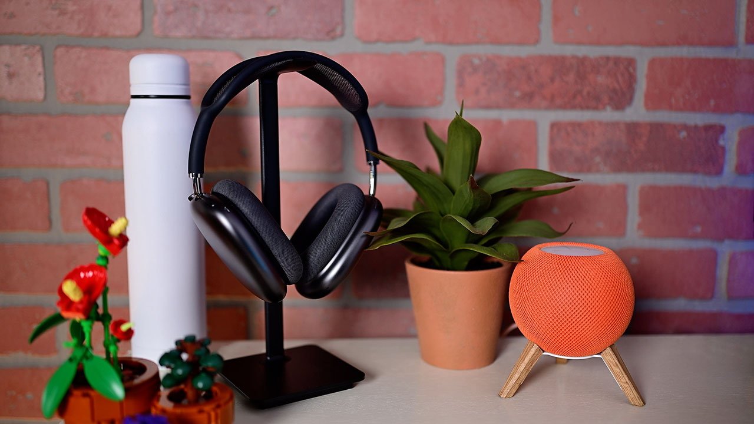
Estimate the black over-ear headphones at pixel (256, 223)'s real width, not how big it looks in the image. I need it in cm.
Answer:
18.6 cm.
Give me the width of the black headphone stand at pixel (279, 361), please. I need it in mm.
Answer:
96 mm.
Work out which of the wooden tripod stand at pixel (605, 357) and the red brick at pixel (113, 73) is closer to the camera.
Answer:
The wooden tripod stand.
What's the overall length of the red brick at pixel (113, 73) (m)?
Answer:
0.174 m.
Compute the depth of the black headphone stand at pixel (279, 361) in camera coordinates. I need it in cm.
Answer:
73.4 cm.
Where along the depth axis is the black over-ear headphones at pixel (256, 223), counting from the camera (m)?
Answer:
0.637 m.
